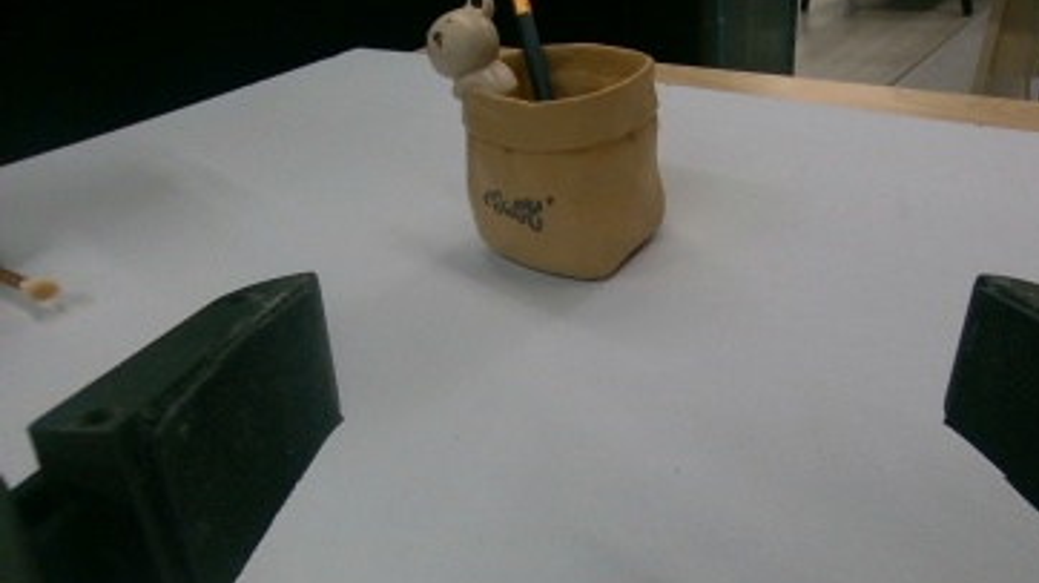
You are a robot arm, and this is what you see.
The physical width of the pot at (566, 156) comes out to 0.076 m.
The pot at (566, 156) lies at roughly 0.226 m from the camera.
